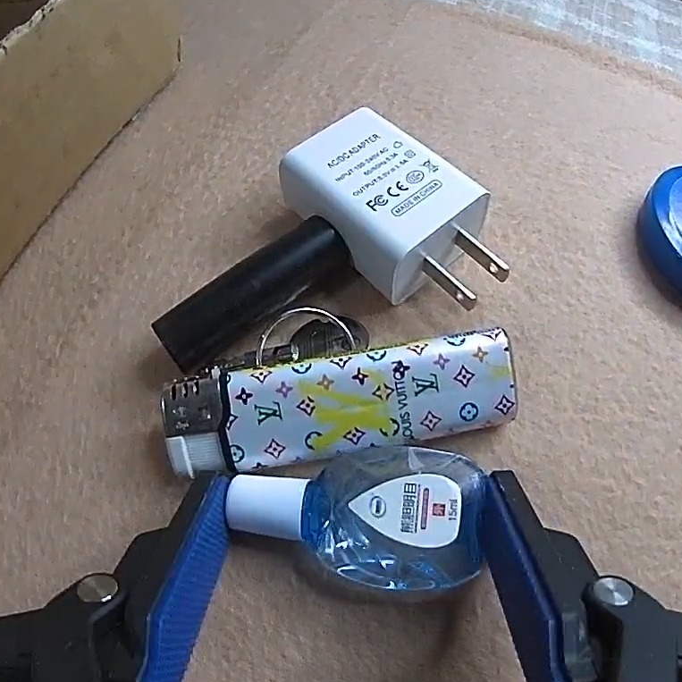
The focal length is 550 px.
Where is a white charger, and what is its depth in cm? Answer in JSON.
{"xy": [407, 213], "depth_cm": 12.9}
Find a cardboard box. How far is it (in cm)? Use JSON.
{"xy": [35, 39], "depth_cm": 11.4}
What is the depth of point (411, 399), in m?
0.120
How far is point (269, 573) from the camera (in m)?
0.116
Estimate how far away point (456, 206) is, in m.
0.130
